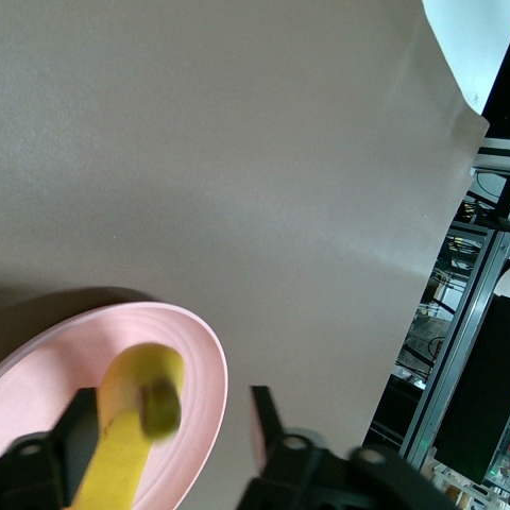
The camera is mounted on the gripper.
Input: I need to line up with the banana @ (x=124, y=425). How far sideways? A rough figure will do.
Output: Approximately 22 millimetres left.
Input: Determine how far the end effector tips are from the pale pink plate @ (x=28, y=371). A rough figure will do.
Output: About 83 millimetres.
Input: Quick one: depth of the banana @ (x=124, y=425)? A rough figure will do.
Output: Roughly 177 millimetres from the viewpoint.
